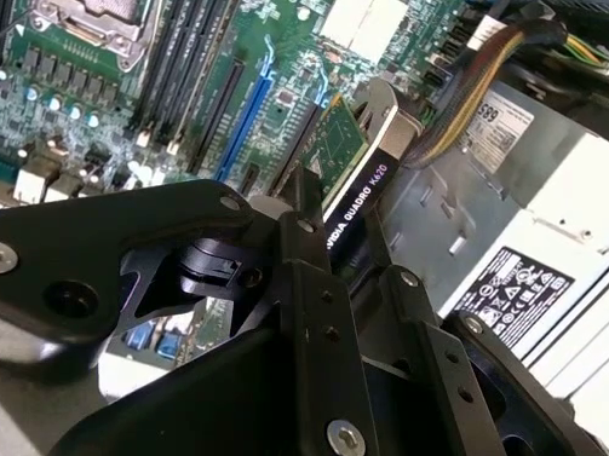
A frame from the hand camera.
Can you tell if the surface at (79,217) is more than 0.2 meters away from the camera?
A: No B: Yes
A: No
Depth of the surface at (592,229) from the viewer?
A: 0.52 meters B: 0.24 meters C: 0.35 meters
B: 0.24 meters
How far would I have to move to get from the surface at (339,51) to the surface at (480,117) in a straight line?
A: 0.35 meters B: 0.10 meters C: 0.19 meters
B: 0.10 meters
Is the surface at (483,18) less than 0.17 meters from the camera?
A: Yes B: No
B: No
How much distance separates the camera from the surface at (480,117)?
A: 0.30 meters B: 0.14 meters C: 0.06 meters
A: 0.30 meters
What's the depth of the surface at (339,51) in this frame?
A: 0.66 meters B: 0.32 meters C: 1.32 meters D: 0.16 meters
B: 0.32 meters
